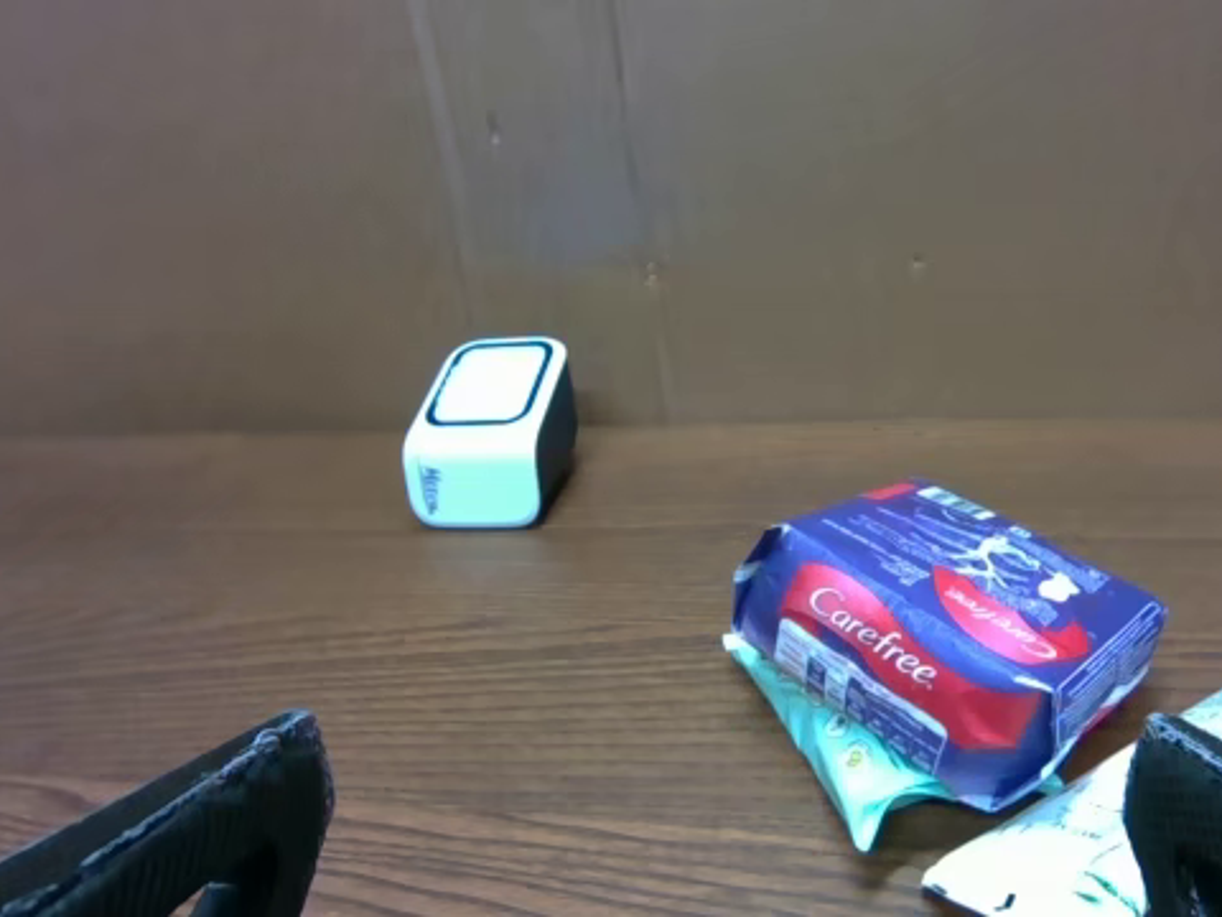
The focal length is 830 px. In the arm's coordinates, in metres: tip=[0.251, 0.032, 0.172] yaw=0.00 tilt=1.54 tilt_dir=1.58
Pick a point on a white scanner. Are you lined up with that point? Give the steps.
White scanner: pixel (490, 436)
Spot straight below the gripper: below the image
Offset right in the image ≈ -0.161 m
Offset up in the image ≈ 0.395 m
Image right, in the arm's axes = (cos(yaw), sin(yaw)) = (cos(0.00), sin(0.00)) = (1.000, 0.000)
Image up, in the arm's axes = (-sin(yaw), cos(yaw)) = (0.000, 1.000)
Move = offset right * image right + offset up * image up = -0.161 * (1.000, 0.000) + 0.395 * (0.000, 1.000) = (-0.161, 0.395) m
New position = tip + move = (0.251, 0.032) + (-0.161, 0.395) = (0.090, 0.427) m
Length of the move = sqrt((-0.161)^2 + 0.395^2) = 0.427 m
Lined up (within 0.02 m)? 0.427 >= 0.02, so no
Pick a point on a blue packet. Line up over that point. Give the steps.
Blue packet: pixel (950, 635)
Spot straight below the gripper: below the image
Offset right in the image ≈ 0.064 m
Offset up in the image ≈ 0.148 m
Image right, in the arm's axes = (cos(yaw), sin(yaw)) = (cos(0.00), sin(0.00)) = (1.000, 0.000)
Image up, in the arm's axes = (-sin(yaw), cos(yaw)) = (0.000, 1.000)
Move = offset right * image right + offset up * image up = 0.064 * (1.000, 0.000) + 0.148 * (0.000, 1.000) = (0.064, 0.148) m
New position = tip + move = (0.251, 0.032) + (0.064, 0.148) = (0.315, 0.180) m
Length of the move = sqrt(0.064^2 + 0.148^2) = 0.161 m
Lined up before moving (within 0.02 m)? 0.161 >= 0.02, so no
